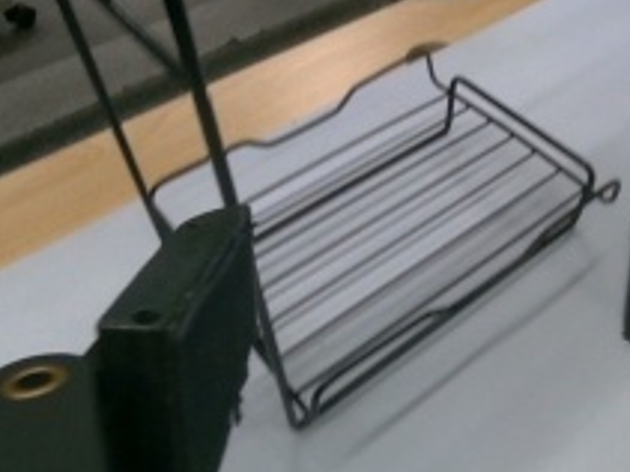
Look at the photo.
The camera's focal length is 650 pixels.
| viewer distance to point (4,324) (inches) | 14 |
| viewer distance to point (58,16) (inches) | 66 |
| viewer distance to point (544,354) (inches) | 12 |
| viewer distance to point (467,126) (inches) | 17 |
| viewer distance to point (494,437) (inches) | 11 |
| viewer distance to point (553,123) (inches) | 17 |
